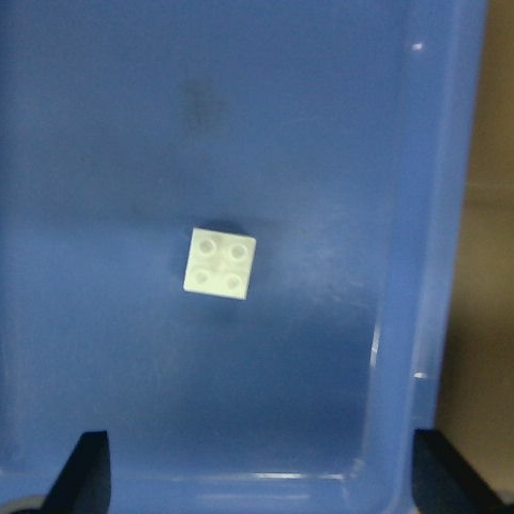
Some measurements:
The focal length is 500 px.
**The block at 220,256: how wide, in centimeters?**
3.1 centimeters

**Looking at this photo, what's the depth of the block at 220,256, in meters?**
0.240 meters

